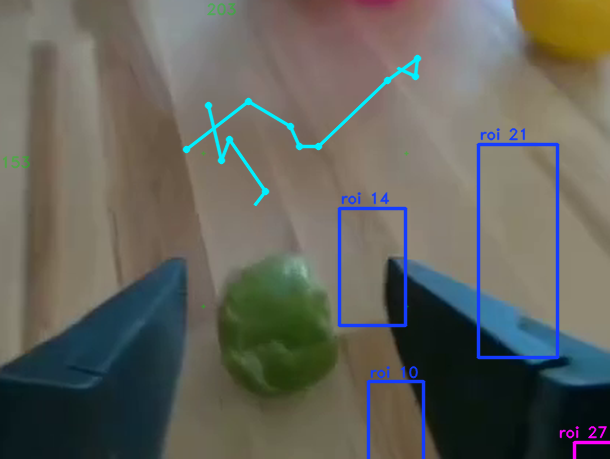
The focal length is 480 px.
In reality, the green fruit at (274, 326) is 40 mm wide.
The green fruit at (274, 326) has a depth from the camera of 163 mm.
